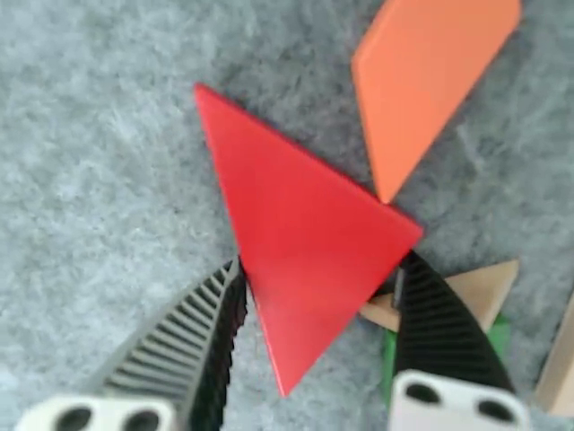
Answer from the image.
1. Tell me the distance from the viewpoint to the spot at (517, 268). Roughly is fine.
13 cm
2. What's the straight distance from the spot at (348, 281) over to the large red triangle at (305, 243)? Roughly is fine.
2 cm
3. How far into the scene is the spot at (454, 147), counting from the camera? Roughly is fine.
11 cm
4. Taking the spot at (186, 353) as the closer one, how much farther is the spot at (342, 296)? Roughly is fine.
4 cm
